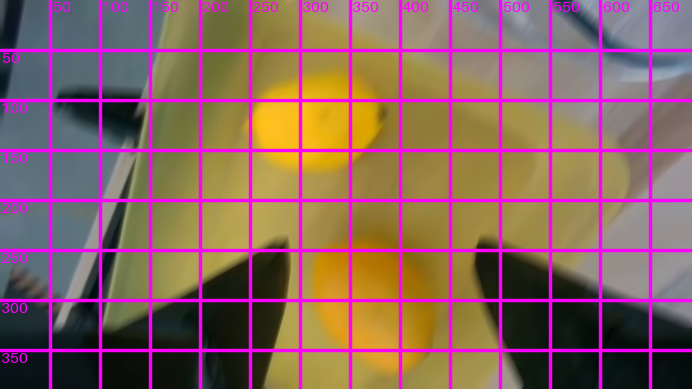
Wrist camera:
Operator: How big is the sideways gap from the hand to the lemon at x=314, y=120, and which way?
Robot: 2.6 cm left.
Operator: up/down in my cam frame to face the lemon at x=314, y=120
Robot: Up.
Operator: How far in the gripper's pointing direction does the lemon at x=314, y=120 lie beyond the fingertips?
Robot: Approx. 6.5 cm.
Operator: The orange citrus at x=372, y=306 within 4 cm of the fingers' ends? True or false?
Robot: False.
